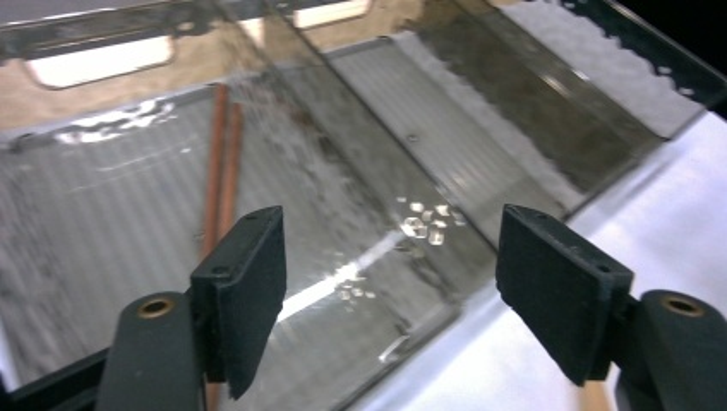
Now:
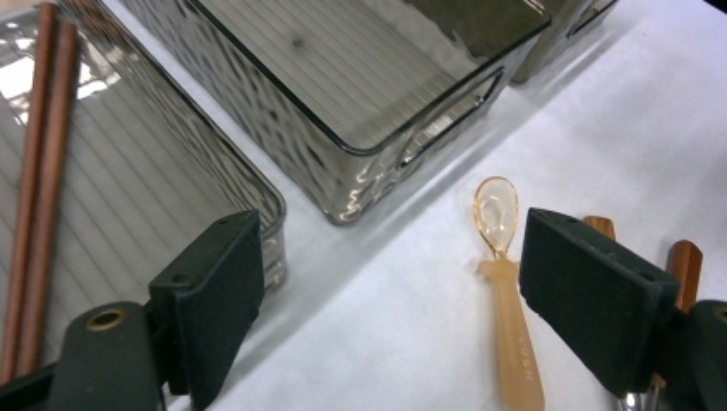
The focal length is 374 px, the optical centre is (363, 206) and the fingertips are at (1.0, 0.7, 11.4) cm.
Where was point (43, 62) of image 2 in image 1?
[217, 135]
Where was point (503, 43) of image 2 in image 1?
[591, 167]
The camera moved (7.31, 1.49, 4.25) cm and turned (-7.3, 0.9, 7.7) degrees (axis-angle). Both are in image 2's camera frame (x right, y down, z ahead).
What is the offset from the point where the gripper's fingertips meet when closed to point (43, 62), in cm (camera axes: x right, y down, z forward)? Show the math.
Match in image 1: (217, 135)
Lens distortion: small
With the camera's turn undone = (217, 135) rotated by (7.3, -0.9, -7.7) degrees = (194, 105)
Shift in x = 194 - 43 = 151 px
Pixels from centre = 194 - 363 = -169 px
Depth = (focal length * move right - pixels from centre * move ahead) / shift = (374 * 7.31 - (-169) * 4.25) / 151 = (2733.94 - (-718.25)) / 151 = 3452.19 / 151 = 22.9 cm
Right of the camera ~ -19.8 cm
Down from the camera ~ -8.9 cm
Offset = (right, down, depth) - fingertips = (-19.8, -8.9, 22.9) - (1.0, 0.7, 11.4) = (-20.8, -9.6, 11.5) cm
Between the fingers? no
